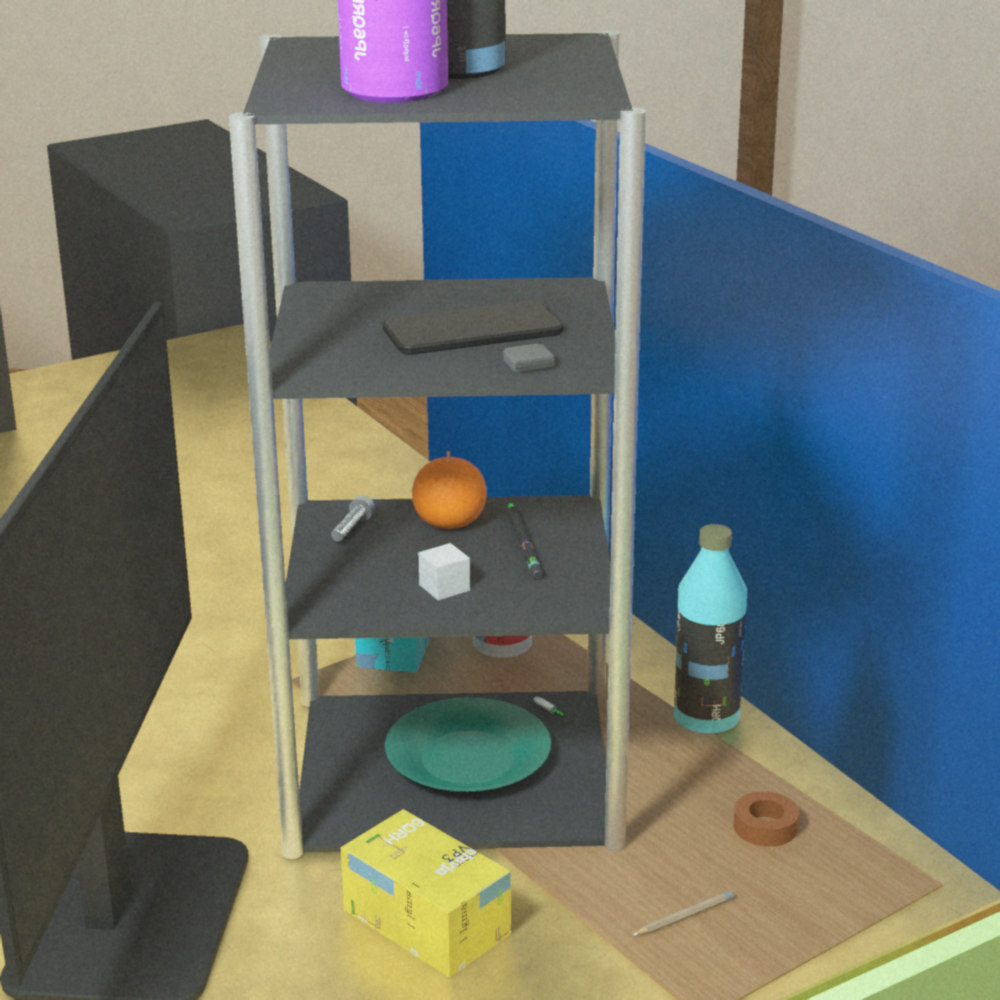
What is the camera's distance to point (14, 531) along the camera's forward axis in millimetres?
1303

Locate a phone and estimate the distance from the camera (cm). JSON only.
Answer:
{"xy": [471, 327], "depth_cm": 161.6}

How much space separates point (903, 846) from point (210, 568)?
87.5 centimetres

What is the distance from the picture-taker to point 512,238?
2762mm

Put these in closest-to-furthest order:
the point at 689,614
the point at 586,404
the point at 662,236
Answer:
the point at 689,614
the point at 662,236
the point at 586,404

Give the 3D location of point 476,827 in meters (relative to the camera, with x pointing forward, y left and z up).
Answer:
(1.742, 0.021, -0.298)

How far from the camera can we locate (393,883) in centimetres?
158.4

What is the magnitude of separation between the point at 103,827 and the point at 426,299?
1.748 feet

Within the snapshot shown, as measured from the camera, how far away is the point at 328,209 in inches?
114.08

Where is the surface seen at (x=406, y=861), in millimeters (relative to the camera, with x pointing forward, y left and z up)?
(1603, 78, -303)

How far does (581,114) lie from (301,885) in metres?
0.718

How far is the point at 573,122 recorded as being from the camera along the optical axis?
8.357 feet

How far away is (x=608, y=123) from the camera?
5.486ft

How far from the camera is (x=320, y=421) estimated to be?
2565mm

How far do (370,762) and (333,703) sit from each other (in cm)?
11.3

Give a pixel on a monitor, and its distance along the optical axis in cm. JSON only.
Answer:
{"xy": [91, 704], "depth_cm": 149.4}

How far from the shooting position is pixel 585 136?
2530 millimetres

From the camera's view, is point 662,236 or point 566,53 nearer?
point 566,53
